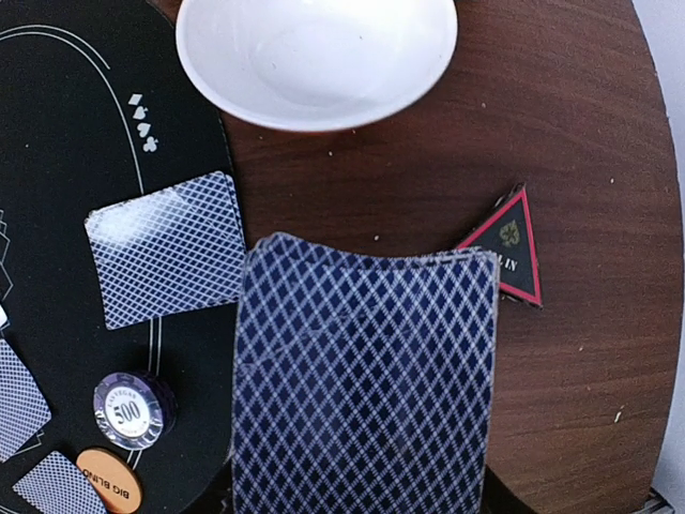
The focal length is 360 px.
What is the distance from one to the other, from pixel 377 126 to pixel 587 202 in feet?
0.441

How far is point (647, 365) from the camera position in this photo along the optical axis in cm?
18.6

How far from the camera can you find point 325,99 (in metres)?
0.157

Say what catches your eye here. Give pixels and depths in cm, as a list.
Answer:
- purple chip [134,408]: 14.3 cm
- red triangle [511,248]: 17.1 cm

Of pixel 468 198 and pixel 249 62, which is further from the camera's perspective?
pixel 468 198

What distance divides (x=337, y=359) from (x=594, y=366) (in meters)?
0.203

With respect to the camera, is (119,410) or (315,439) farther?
(119,410)

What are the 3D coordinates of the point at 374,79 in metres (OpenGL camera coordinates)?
(0.012, 0.079, -0.151)

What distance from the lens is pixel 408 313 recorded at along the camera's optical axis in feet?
0.216

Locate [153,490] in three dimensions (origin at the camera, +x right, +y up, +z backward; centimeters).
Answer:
(-11.5, -14.0, -16.2)

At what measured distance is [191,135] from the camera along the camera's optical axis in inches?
6.71

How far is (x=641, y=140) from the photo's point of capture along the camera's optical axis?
19.1 centimetres

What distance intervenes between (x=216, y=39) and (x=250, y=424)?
151mm

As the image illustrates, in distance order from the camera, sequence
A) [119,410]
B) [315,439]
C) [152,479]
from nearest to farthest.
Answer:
[315,439] < [119,410] < [152,479]

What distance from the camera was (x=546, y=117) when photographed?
0.609 ft

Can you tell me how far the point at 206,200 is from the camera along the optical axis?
0.166m

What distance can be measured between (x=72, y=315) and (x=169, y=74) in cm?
14.7

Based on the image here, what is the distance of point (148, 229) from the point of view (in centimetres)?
16.4
